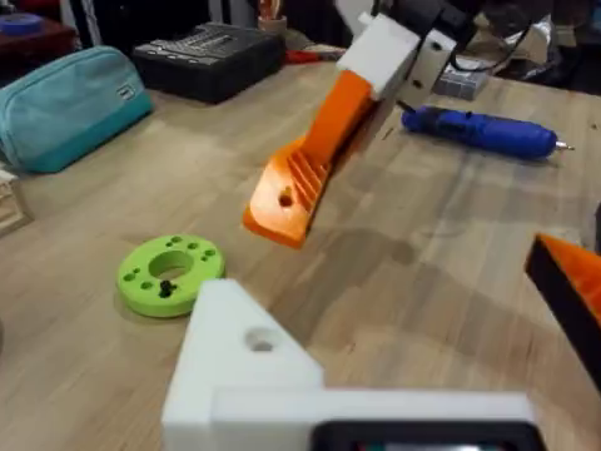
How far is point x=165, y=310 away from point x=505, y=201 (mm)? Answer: 389 millimeters.
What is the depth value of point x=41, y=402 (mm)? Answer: 316 millimeters.
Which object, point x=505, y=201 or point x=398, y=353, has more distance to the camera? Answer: Point x=505, y=201.
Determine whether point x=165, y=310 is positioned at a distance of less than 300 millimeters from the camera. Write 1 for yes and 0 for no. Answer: 0
